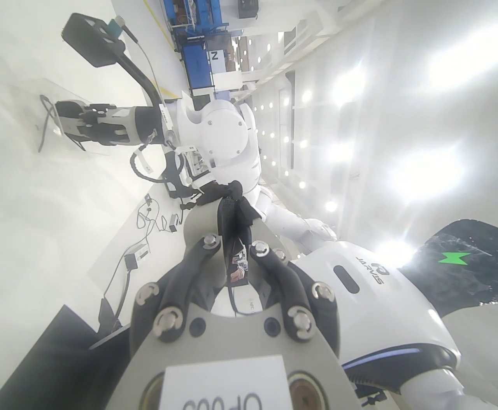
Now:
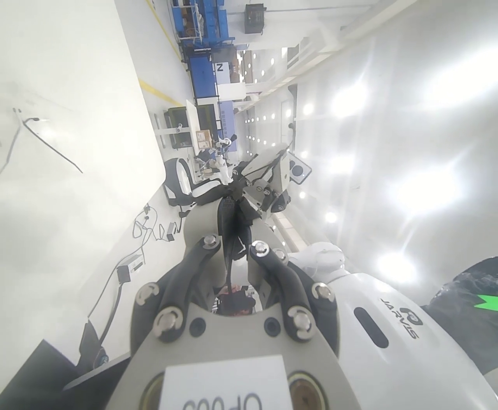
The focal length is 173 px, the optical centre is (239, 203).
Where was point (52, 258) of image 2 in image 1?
[77, 221]
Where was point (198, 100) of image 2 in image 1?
[194, 91]
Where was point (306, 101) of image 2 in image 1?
[304, 88]
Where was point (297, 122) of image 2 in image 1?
[295, 111]
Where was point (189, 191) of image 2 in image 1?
[189, 183]
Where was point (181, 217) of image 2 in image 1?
[182, 209]
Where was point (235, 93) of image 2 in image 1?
[231, 82]
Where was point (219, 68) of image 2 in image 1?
[214, 56]
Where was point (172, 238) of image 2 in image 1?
[174, 229]
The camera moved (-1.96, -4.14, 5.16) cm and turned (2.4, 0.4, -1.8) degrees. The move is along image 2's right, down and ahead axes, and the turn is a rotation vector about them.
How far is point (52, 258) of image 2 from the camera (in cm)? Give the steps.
Match in image 1: (77, 221)
Lens distortion: small
With the camera's turn undone = (77, 221) rotated by (-2.4, -0.4, 1.8) degrees = (73, 223)
Parallax in y = 223 − 258 = -35 px
Pixels from centre = 223 − 203 = 20 px
Depth = (focal length × move down − pixels from centre × move ahead) ÷ parallax = (173 × (-4.14) − 20 × 5.16) ÷ (-35) = (-716.22 − 103.2) ÷ (-35) = -819.42 ÷ (-35) = 23.4 cm
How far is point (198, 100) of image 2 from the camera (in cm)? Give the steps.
Match in image 1: (194, 91)
Lens distortion: small
With the camera's turn undone = (194, 91) rotated by (-2.4, -0.4, 1.8) degrees = (197, 100)
Parallax in x = 197 − 198 = -1 px, too small to triangulate
Depth ≈ 556.2 cm
